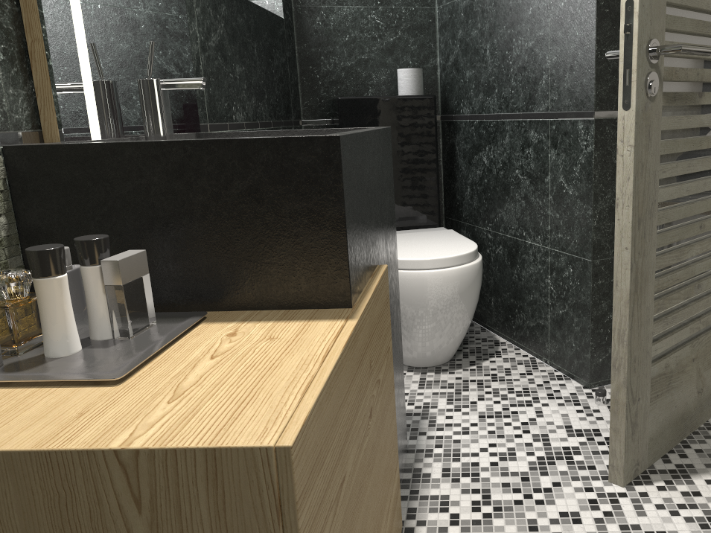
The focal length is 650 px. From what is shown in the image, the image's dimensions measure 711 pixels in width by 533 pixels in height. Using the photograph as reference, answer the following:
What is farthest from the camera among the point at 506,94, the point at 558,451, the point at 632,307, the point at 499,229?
the point at 499,229

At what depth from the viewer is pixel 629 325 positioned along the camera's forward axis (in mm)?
1705

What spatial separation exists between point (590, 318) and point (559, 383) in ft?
1.05

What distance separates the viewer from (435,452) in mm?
2127

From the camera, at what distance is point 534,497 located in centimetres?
182

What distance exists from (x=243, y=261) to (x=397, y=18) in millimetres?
2491

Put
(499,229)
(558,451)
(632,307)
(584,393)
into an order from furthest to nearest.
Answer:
1. (499,229)
2. (584,393)
3. (558,451)
4. (632,307)

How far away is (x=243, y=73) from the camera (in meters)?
2.56

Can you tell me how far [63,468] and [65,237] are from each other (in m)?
0.63

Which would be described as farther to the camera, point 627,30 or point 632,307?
point 632,307

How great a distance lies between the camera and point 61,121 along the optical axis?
138 cm

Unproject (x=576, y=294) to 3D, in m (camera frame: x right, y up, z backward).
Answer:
(0.87, -0.11, -2.48)

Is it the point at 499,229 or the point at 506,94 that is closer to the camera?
the point at 506,94

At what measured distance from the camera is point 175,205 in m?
1.26

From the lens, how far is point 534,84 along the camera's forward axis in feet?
8.48

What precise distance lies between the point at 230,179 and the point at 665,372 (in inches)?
55.9

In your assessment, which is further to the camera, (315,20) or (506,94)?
(315,20)

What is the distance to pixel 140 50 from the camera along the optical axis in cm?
170

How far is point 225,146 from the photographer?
122cm

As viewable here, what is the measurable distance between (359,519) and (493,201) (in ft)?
7.03

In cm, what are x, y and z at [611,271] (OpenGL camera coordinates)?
(98, -2, -240)

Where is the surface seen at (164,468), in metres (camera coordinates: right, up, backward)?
(-0.21, -0.23, -0.77)

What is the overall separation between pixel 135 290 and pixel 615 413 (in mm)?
10988
